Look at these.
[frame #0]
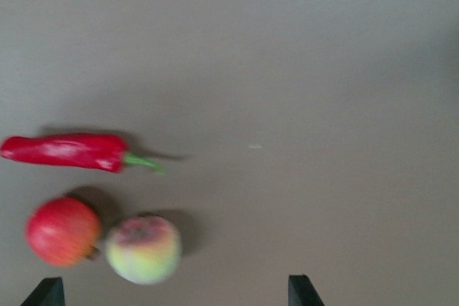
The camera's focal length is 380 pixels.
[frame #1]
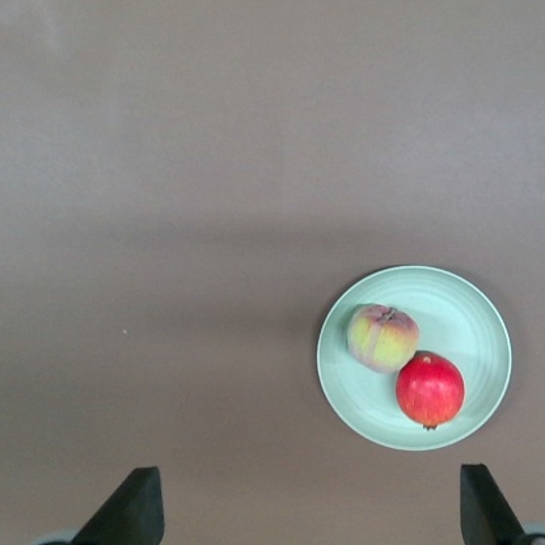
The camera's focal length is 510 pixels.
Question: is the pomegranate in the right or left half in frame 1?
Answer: right

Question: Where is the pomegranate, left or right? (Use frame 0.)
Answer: left

